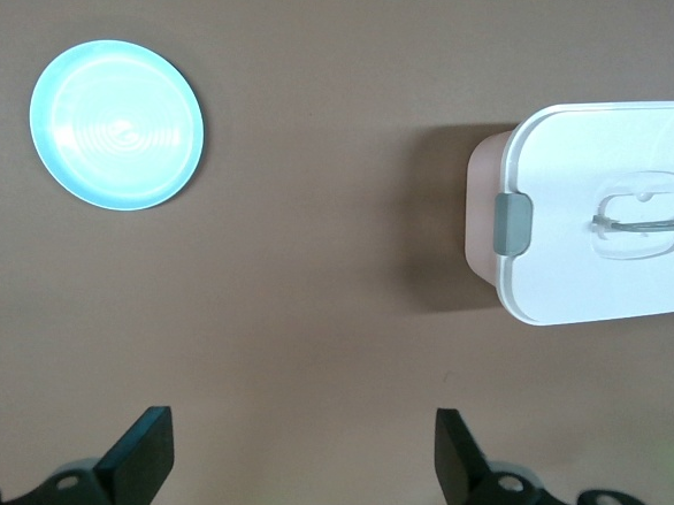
Pick the farther one: point (609, 252) or point (228, 339). Point (228, 339)
distance from camera to point (418, 98) in cm? 57.5 centimetres
More than 100 centimetres between the camera and point (229, 161)? Answer yes or no. No
Point (349, 56) is how far from the camera in cm? 55.0 centimetres
Work out how far point (295, 410) is from the camera's viewpoint. Use cm. 62.8 centimetres
